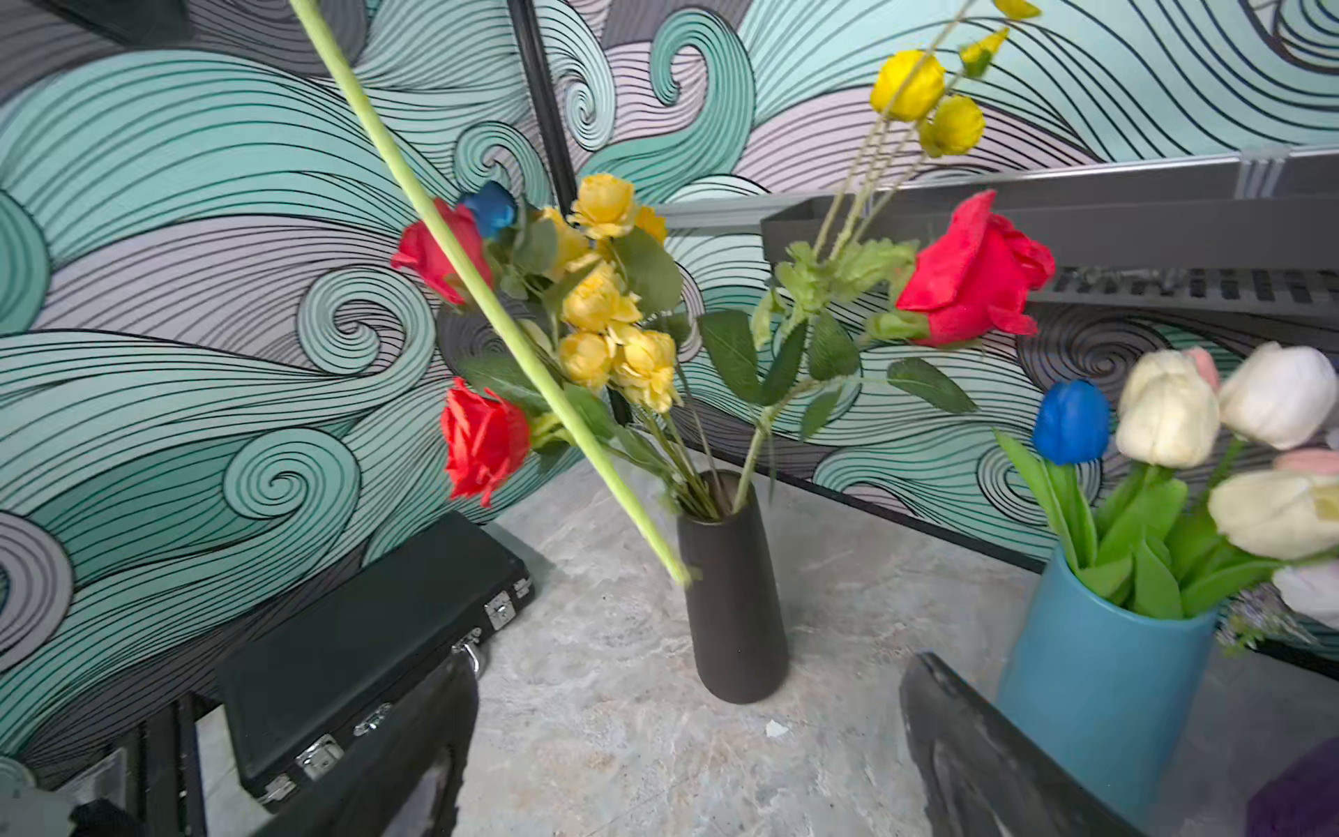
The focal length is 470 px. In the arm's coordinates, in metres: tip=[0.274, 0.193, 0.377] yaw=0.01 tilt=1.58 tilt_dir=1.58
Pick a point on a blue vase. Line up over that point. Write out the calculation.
Blue vase: pixel (1104, 669)
Spot straight below the gripper: below the picture
Error right in the picture ≈ 0.223 m
Error up in the picture ≈ 0.124 m
Picture right, in the arm's axes = (cos(yaw), sin(yaw)) = (cos(0.01), sin(0.01)) = (1.000, 0.010)
Picture up, in the arm's axes = (-sin(yaw), cos(yaw)) = (-0.010, 1.000)
Move = error right × picture right + error up × picture up = 0.223 × (1.000, 0.010) + 0.124 × (-0.010, 1.000) = (0.222, 0.126) m
Target = tip + move = (0.274, 0.193) + (0.222, 0.126) = (0.496, 0.319) m
Distance to move = √(0.222² + 0.126²) = 0.255 m
Lined up to begin with (within 0.02 m)? 0.255 ≥ 0.02, so no
